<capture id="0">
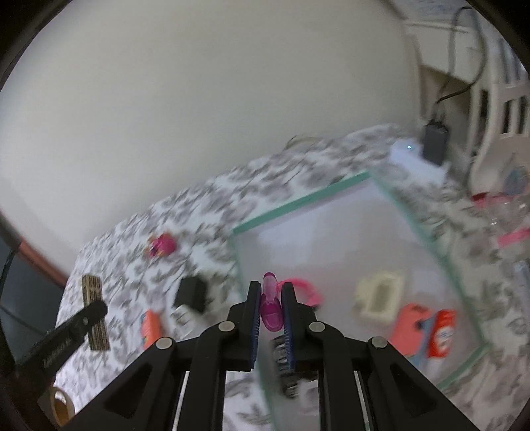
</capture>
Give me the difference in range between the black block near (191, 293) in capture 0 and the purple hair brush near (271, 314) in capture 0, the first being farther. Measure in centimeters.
Relative to the camera, the black block near (191, 293) in capture 0 is deeper than the purple hair brush near (271, 314) in capture 0 by 16cm.
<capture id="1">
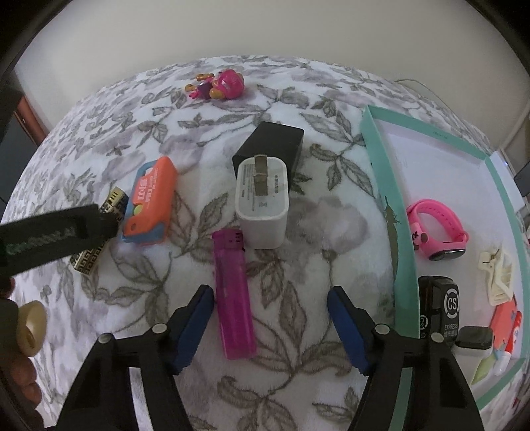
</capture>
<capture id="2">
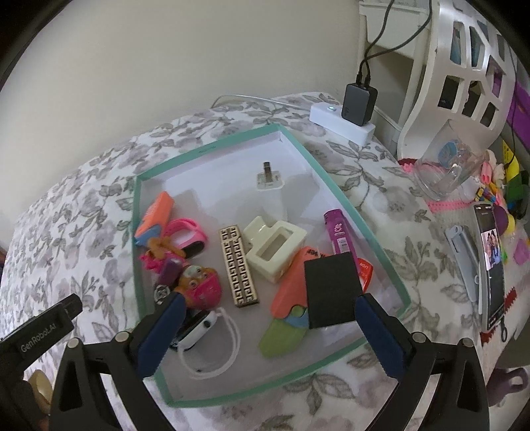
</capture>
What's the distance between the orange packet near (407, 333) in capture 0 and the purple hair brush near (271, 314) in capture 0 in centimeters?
The real-world distance between the orange packet near (407, 333) in capture 0 and the purple hair brush near (271, 314) in capture 0 is approximately 15cm.
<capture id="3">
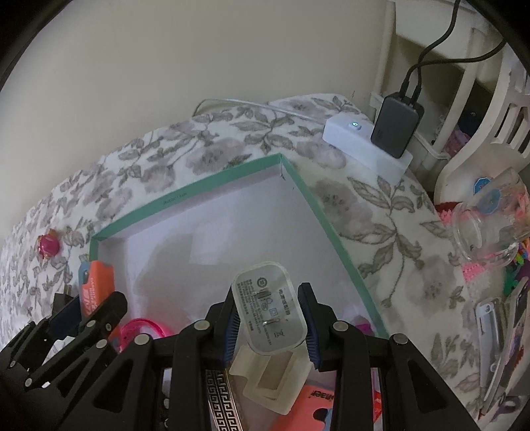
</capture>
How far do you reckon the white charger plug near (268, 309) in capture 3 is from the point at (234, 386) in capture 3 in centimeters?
Measured in 3D, the distance from the white charger plug near (268, 309) in capture 3 to the point at (234, 386) in capture 3 is 9cm.
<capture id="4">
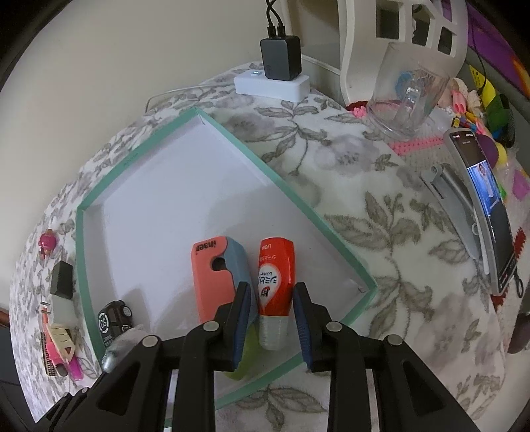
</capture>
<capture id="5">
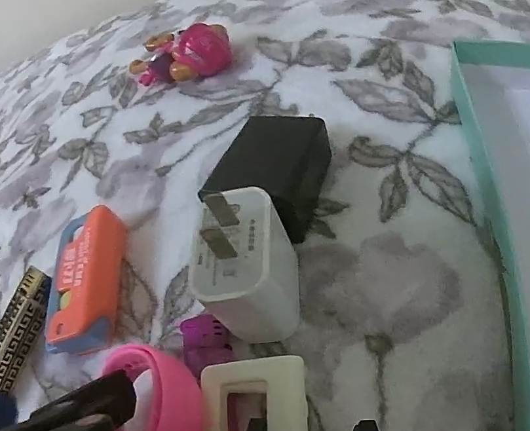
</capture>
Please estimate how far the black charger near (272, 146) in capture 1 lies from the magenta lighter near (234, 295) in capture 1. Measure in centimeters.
From the black charger near (272, 146) in capture 1 to the magenta lighter near (234, 295) in capture 1 it is 10cm.
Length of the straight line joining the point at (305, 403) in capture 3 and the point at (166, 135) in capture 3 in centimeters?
The estimated distance from the point at (166, 135) in capture 3 to the point at (305, 403) in capture 3 is 39cm.
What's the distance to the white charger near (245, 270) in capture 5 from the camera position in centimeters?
The depth of the white charger near (245, 270) in capture 5 is 12cm.
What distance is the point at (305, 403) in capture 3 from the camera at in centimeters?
The camera is separated from the point at (305, 403) in capture 3 by 10cm.
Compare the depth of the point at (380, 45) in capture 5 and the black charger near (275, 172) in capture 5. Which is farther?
Between the point at (380, 45) in capture 5 and the black charger near (275, 172) in capture 5, the one lying at greater depth is the point at (380, 45) in capture 5.
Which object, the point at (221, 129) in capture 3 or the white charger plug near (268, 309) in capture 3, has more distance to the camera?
Looking at the point at (221, 129) in capture 3 and the white charger plug near (268, 309) in capture 3, the one further back is the point at (221, 129) in capture 3.
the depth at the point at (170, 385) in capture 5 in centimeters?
The point at (170, 385) in capture 5 appears at a camera distance of 11cm.
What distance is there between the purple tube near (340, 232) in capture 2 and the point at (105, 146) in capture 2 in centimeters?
The distance separating the purple tube near (340, 232) in capture 2 and the point at (105, 146) in capture 2 is roughly 60cm.
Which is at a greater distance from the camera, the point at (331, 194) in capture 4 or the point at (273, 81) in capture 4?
Of the two, the point at (331, 194) in capture 4 and the point at (273, 81) in capture 4, the farther is the point at (273, 81) in capture 4.
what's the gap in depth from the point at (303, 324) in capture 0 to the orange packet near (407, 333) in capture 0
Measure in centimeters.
Depth-wise, the orange packet near (407, 333) in capture 0 exceeds the point at (303, 324) in capture 0 by 7cm.
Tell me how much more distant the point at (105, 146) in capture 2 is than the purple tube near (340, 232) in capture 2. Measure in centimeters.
The depth gap between the purple tube near (340, 232) in capture 2 and the farther point at (105, 146) in capture 2 is 19cm.
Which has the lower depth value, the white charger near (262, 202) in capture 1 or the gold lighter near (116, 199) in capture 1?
Weighing the white charger near (262, 202) in capture 1 against the gold lighter near (116, 199) in capture 1 for camera distance, the nearer is the white charger.
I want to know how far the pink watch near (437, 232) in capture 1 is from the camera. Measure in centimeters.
The camera depth at the pink watch near (437, 232) in capture 1 is 13cm.
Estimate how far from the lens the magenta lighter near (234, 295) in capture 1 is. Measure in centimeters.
Relative to the camera, the magenta lighter near (234, 295) in capture 1 sits at a depth of 11cm.
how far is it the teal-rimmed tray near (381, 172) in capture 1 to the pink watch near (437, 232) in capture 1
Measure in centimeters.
The pink watch near (437, 232) in capture 1 lies at a distance from the teal-rimmed tray near (381, 172) in capture 1 of about 7cm.
